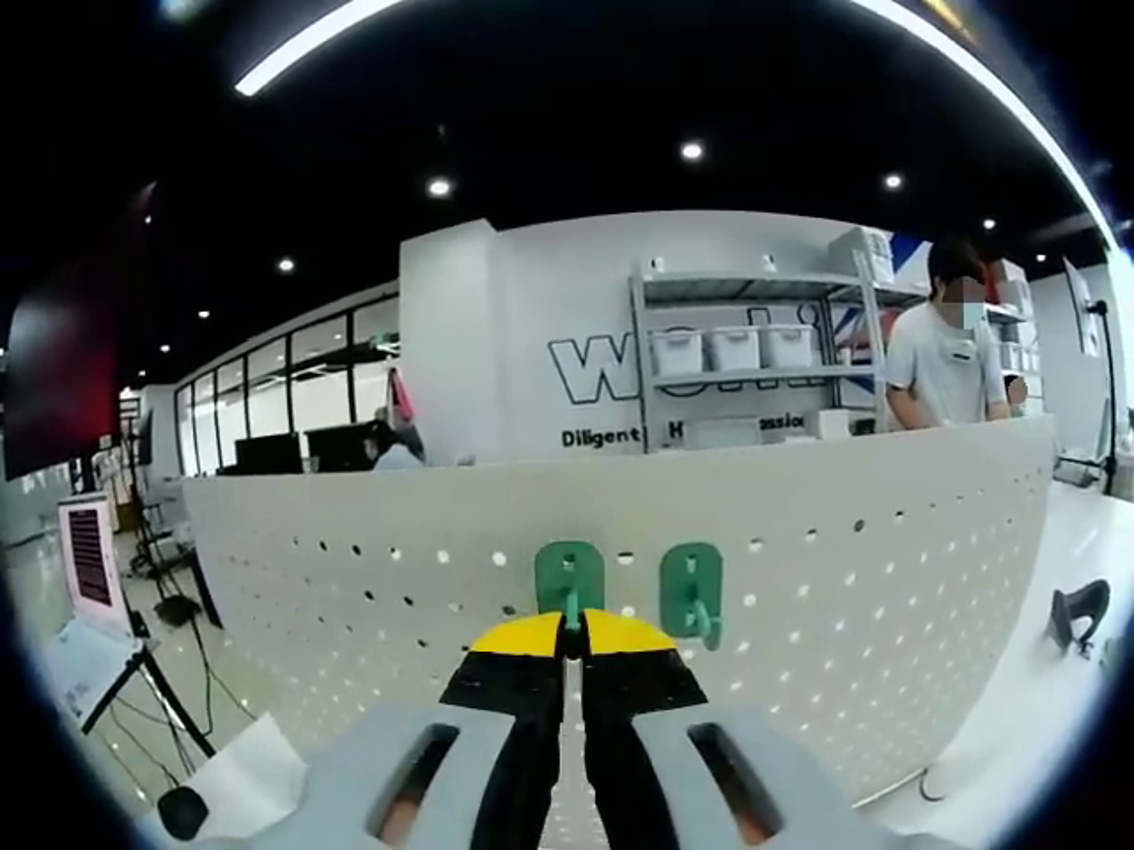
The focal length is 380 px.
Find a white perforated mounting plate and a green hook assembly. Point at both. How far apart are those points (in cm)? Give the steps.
White perforated mounting plate: at (853, 565), depth ≈ 12.5 cm
Green hook assembly: at (569, 579), depth ≈ 13.5 cm
Gap in the image plane ≈ 12.5 cm
Depth gap = 13.5 - 12.5 = 1.0 cm
Straight-line distance = √(gap in the image plane² + depth gap²) = √(12.5² + 1.0²) = 12.5 cm
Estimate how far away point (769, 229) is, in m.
2.255
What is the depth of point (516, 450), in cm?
267.3
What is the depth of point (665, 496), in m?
0.133
